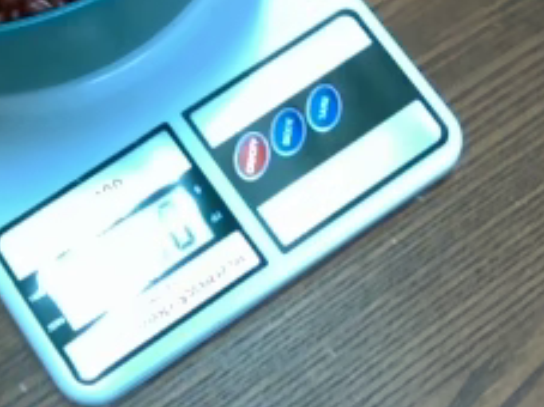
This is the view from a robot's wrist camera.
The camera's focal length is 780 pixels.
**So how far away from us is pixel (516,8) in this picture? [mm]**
299 mm

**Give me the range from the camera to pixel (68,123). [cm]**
24.8 cm

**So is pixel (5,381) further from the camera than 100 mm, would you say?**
Yes

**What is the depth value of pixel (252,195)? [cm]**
24.9 cm

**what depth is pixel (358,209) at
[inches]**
10.0 in

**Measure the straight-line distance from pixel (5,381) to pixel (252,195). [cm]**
9.9 cm

